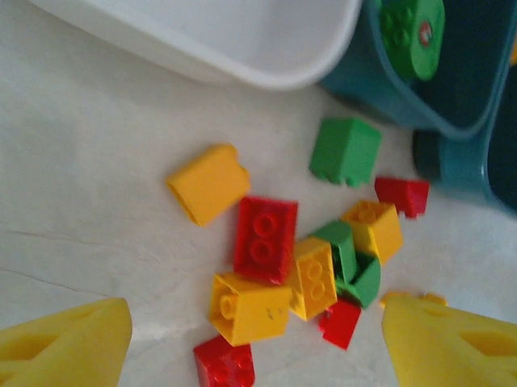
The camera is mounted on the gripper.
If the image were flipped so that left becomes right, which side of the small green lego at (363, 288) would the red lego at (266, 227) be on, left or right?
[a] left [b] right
[b] right
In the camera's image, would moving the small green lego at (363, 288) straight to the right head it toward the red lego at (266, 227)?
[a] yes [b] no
[b] no
